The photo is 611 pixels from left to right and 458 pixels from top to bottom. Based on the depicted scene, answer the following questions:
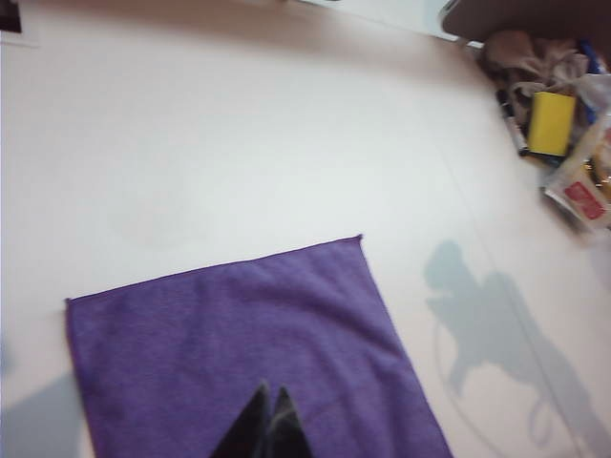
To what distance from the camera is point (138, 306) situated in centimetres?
32.9

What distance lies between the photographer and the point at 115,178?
1.239ft

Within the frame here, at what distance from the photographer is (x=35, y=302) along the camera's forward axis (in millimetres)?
308

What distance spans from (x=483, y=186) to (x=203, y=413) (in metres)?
0.527

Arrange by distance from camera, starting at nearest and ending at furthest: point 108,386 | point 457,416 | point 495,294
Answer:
point 108,386, point 457,416, point 495,294

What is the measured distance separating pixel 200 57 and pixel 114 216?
0.226 meters

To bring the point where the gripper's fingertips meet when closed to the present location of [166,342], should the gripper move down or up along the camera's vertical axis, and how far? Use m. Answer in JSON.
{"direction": "down", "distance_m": 0.047}

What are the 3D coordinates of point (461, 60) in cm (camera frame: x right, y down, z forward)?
(27.8, -32.0, 82.0)

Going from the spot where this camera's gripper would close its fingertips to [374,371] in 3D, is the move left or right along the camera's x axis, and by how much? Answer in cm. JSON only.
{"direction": "right", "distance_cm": 6.8}

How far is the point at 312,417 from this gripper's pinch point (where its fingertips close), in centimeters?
30.0

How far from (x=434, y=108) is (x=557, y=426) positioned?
1.562 ft

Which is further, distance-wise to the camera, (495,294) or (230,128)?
(495,294)

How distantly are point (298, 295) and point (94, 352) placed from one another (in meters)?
0.174

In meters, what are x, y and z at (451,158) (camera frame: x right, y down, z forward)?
(0.208, -0.108, 0.658)

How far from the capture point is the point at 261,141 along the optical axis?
0.481 m

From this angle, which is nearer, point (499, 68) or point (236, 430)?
point (236, 430)

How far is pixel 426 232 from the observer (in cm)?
55.6

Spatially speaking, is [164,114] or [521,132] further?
[521,132]

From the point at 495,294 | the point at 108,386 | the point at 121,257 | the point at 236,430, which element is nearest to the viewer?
the point at 236,430

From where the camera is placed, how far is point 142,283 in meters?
0.344

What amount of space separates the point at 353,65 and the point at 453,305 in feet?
1.206

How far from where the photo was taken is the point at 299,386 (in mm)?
374

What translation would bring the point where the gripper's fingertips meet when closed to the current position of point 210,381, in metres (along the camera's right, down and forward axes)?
(-0.071, 0.079, 0.243)

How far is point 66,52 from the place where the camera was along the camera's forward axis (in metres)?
0.408

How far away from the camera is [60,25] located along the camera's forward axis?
1.371 ft

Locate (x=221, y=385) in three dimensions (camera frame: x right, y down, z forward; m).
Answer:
(-0.072, 0.122, 0.341)

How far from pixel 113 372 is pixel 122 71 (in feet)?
0.956
